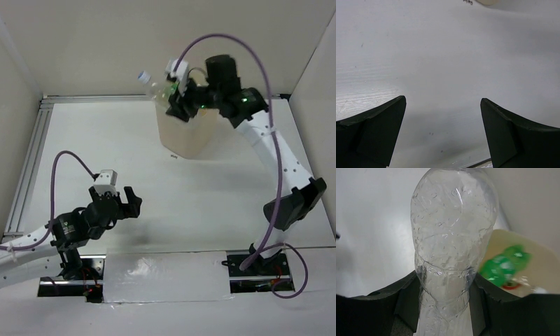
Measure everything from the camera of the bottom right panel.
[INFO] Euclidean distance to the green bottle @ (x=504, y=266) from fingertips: 16.9 cm
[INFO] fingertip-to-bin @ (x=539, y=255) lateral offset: 20.7 cm right
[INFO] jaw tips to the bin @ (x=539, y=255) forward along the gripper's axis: 11.4 cm
